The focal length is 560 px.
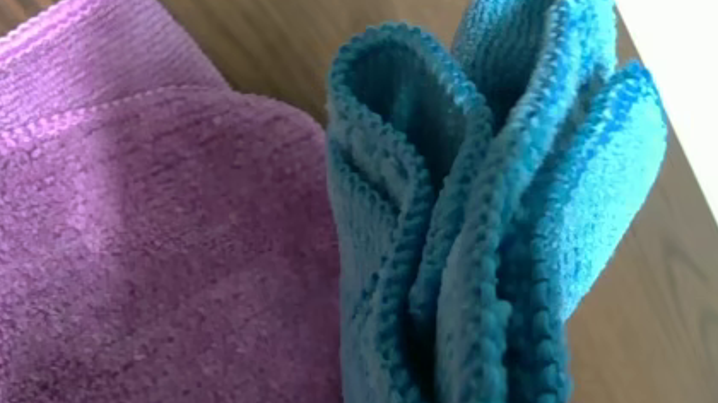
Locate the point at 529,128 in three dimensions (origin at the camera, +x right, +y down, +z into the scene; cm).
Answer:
(2.9, -1.2, 9.2)

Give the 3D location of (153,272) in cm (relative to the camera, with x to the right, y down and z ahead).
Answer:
(-5.6, 2.0, 15.8)

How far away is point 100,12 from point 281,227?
7.5cm

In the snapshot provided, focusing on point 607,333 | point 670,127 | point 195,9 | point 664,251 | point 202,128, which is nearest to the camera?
point 202,128

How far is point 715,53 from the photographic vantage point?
0.429 m

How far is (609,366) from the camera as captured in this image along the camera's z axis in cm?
34.8

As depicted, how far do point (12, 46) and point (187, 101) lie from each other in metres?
0.041

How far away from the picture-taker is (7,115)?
0.145m

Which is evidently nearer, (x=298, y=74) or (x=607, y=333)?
(x=298, y=74)

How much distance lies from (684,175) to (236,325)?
44.8 centimetres

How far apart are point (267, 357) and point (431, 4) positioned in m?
0.201

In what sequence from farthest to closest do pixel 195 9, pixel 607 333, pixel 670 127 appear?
1. pixel 670 127
2. pixel 607 333
3. pixel 195 9

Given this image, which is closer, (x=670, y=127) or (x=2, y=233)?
(x=2, y=233)

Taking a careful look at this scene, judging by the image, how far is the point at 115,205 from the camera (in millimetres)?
155

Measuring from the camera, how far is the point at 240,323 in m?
0.168

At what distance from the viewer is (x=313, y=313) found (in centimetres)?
17.7

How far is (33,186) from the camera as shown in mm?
145

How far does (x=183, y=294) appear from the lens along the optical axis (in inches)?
6.36

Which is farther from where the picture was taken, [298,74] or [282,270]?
[298,74]

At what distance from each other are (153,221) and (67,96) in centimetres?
3.7

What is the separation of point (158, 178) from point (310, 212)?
0.044 metres

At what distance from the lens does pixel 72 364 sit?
146 millimetres

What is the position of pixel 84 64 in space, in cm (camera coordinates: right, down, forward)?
(-7.1, -3.5, 15.5)
